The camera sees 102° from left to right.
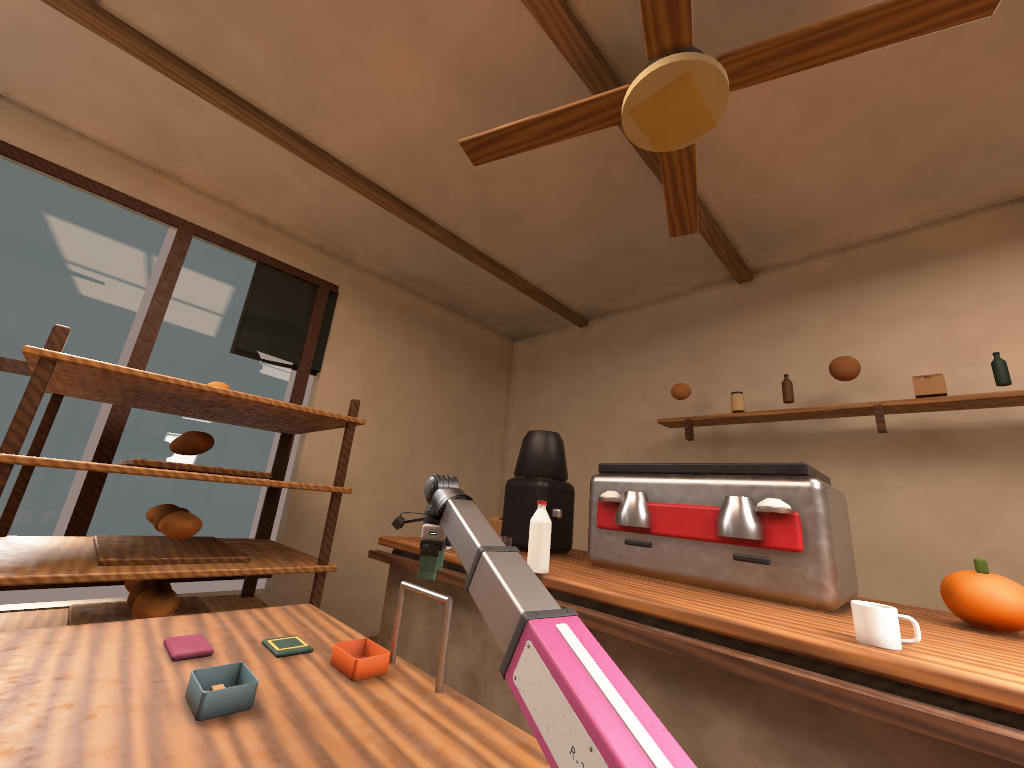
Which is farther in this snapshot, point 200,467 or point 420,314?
point 420,314

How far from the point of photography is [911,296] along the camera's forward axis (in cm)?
299.9

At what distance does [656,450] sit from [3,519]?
456.2 centimetres

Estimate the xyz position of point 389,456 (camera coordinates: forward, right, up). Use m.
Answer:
(4.303, -1.271, -0.753)

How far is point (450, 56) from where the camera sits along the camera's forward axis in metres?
2.20

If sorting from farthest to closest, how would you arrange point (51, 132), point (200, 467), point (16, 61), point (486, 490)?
point (486, 490), point (51, 132), point (16, 61), point (200, 467)

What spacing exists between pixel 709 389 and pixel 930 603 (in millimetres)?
1972

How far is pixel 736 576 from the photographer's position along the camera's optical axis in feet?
5.15

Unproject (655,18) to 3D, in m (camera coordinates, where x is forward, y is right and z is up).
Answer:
(1.587, 0.549, 1.399)

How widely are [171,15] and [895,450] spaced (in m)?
5.02

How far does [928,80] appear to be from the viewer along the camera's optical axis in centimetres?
210.4

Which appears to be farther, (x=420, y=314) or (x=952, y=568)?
(x=420, y=314)

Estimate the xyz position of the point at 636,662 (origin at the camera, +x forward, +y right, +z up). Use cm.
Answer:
(135.0, 40.5, -90.7)

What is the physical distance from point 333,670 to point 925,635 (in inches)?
64.76

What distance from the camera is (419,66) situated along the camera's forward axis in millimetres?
2268

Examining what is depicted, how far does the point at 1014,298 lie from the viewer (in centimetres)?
264.2

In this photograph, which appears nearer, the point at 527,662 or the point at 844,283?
the point at 527,662

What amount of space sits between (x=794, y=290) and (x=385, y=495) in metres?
4.23

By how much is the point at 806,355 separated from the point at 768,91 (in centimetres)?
202.4

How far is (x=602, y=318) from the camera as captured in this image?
492.6 cm

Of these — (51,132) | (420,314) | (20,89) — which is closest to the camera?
(20,89)

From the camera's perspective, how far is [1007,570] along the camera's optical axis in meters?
2.38

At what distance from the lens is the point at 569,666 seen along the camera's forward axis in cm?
53.7
